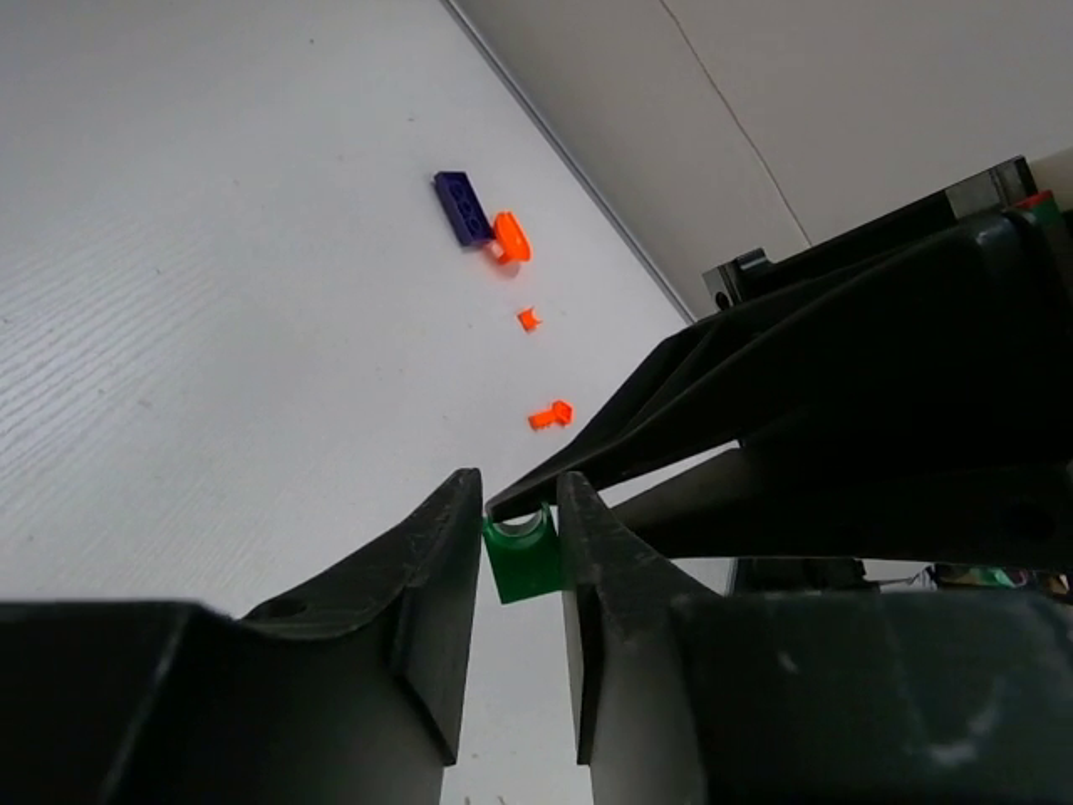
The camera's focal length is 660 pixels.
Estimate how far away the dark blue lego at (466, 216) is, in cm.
55.4
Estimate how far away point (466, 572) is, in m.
0.12
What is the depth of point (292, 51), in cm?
47.5
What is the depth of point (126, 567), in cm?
29.8
